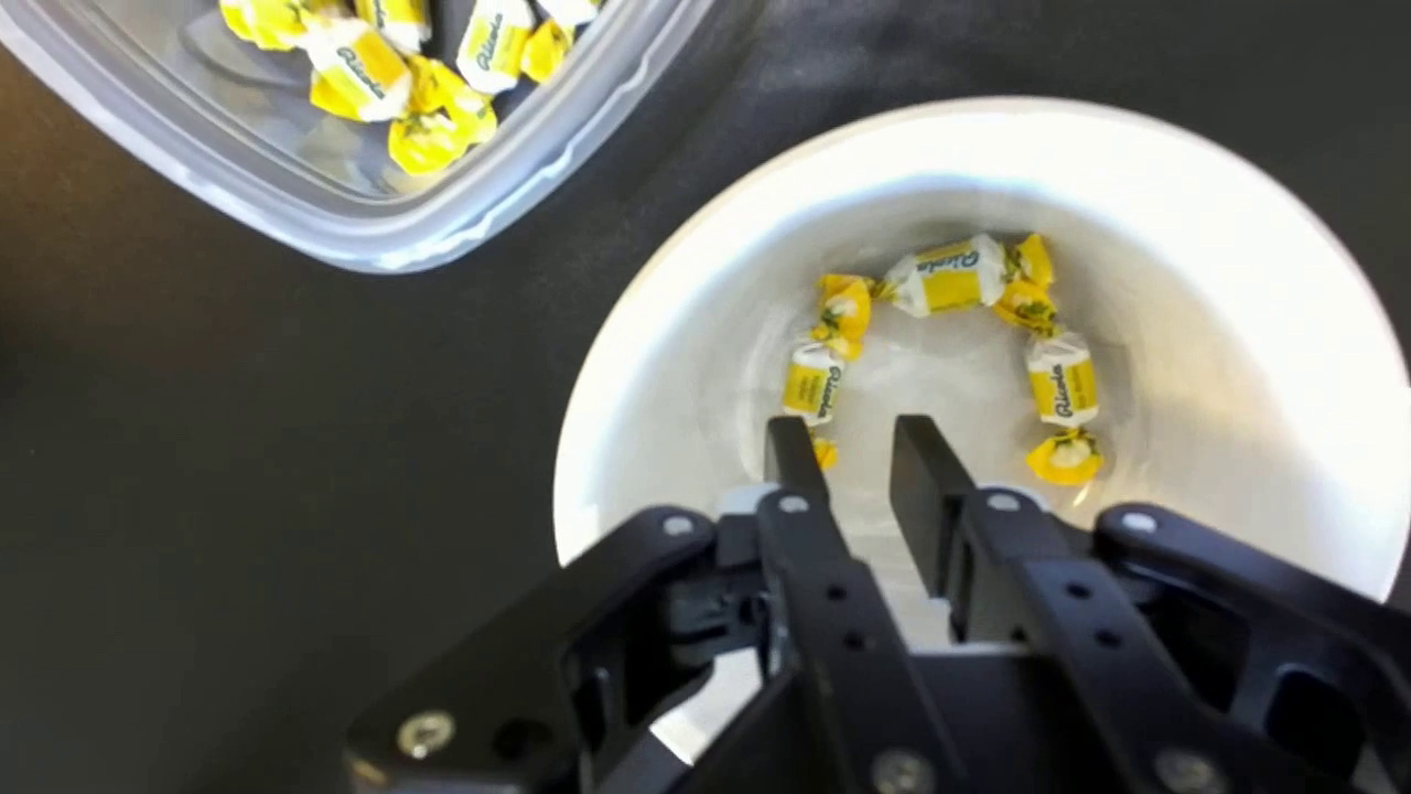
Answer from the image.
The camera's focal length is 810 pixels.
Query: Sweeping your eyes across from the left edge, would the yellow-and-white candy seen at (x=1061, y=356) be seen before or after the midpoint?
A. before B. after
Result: B.
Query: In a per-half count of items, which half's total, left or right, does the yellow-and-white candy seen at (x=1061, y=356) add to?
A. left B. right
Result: B.
